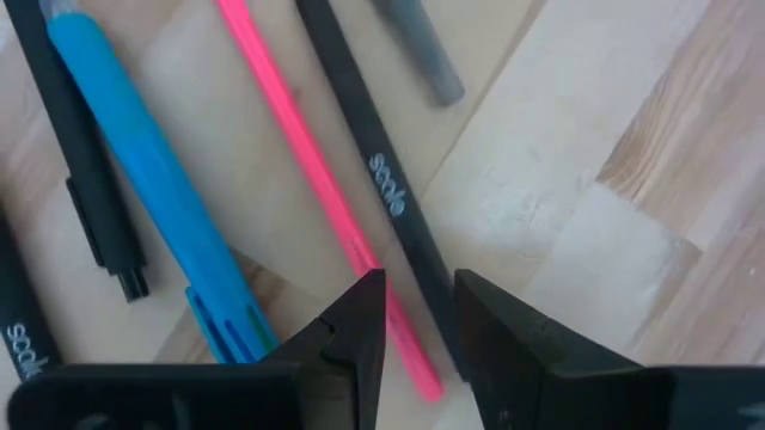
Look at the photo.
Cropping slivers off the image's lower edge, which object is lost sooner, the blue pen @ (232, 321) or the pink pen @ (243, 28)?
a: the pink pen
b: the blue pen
b
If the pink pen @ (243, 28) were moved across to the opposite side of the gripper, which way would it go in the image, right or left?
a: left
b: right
b
